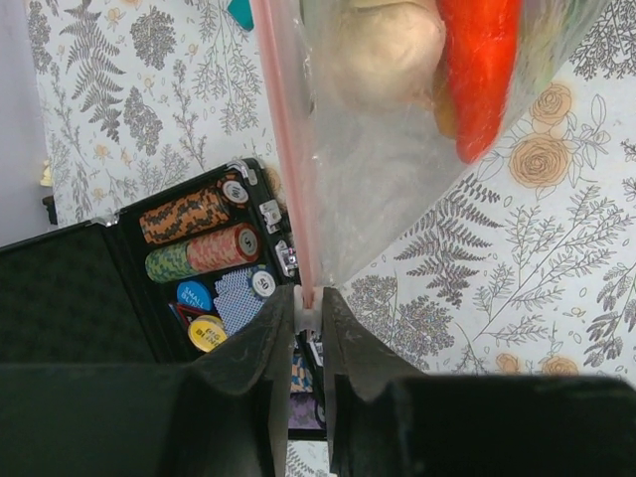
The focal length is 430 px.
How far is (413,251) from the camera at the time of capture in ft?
1.238

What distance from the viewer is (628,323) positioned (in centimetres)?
31.8

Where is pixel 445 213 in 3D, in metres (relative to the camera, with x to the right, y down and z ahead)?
(0.106, -0.021, 0.356)

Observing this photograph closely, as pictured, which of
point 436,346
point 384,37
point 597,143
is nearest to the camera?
point 384,37

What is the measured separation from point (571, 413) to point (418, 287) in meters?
0.362

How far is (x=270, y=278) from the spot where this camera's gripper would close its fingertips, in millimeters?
274

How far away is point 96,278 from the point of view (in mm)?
492

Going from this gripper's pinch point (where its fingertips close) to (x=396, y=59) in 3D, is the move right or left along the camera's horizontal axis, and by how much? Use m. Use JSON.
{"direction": "right", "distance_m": 0.029}

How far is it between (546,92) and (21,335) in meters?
0.543

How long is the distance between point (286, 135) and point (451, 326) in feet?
1.037

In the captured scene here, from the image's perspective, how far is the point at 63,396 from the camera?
32mm

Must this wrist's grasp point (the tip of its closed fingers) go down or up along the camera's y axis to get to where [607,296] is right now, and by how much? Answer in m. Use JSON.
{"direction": "down", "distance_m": 0.023}

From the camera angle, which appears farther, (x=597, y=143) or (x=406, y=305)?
(x=406, y=305)

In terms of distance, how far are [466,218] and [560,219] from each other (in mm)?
68

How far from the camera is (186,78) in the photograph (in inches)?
17.15

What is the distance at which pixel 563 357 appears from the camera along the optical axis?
34.5 cm

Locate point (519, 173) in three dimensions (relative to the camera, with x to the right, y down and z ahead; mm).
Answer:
(152, -49, 324)

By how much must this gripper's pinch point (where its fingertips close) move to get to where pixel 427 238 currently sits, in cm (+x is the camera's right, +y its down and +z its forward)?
(9.8, -2.1, 22.0)

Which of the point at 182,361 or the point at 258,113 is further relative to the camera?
the point at 182,361

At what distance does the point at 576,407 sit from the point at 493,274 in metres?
0.344

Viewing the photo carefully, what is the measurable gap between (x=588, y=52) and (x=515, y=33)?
0.630 ft

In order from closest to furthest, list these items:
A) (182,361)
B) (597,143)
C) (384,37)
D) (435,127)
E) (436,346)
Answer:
1. (384,37)
2. (435,127)
3. (597,143)
4. (436,346)
5. (182,361)

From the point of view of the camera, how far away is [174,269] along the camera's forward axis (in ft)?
1.496

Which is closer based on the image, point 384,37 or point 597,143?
point 384,37

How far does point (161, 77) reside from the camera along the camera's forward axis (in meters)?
0.449

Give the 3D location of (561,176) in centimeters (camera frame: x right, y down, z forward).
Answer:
(17.8, -4.5, 31.1)

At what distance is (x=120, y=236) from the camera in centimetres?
49.2
